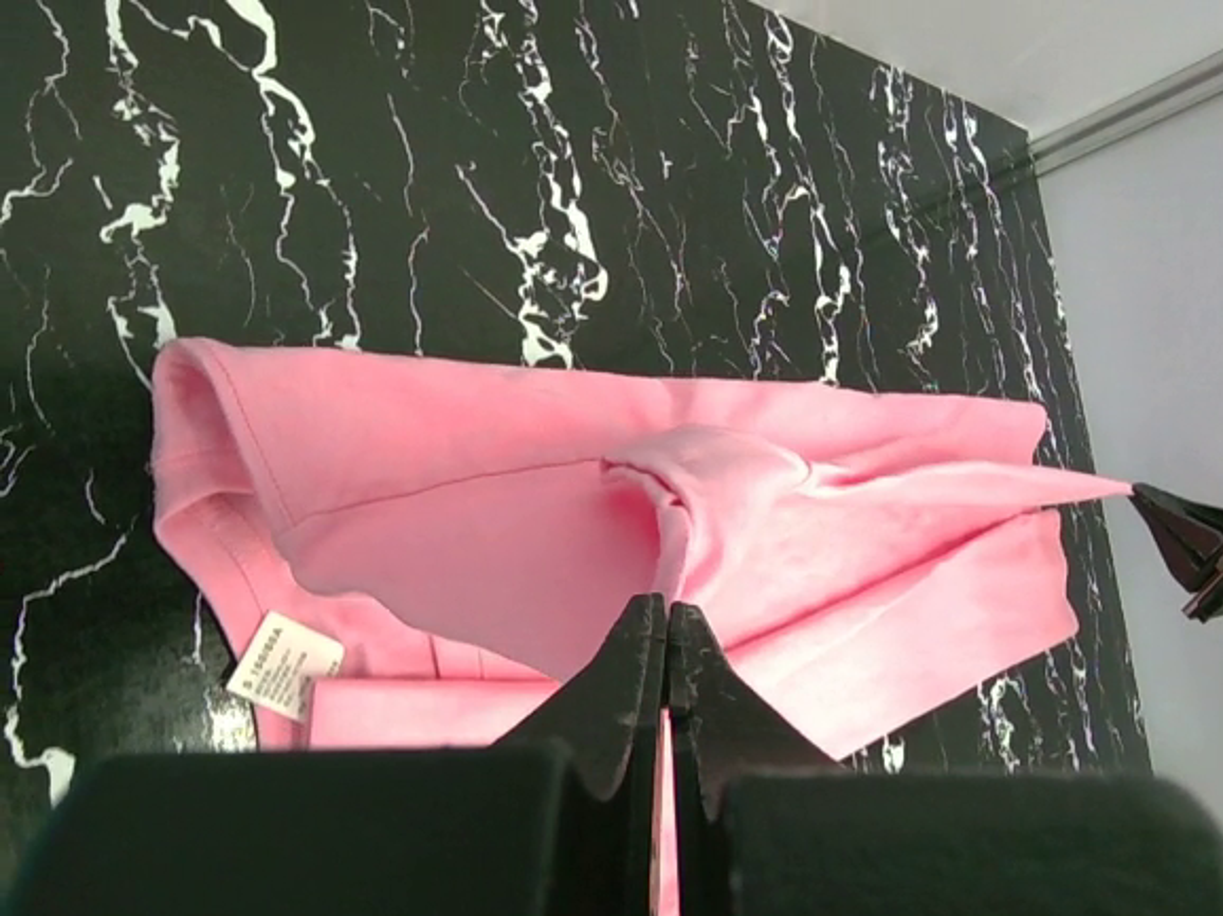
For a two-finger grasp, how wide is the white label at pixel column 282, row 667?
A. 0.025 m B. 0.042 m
A.
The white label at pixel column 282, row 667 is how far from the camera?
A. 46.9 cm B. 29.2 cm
B.
